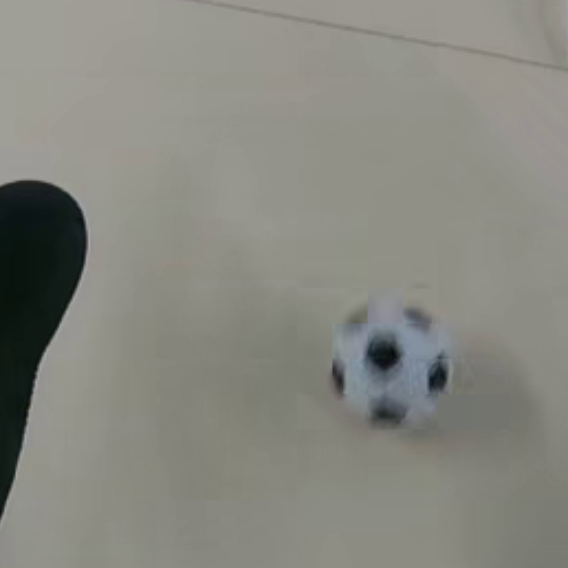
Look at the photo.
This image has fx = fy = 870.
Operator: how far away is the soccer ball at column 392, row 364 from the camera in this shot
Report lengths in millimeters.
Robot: 172 millimeters
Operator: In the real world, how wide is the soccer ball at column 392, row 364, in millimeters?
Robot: 24 millimeters
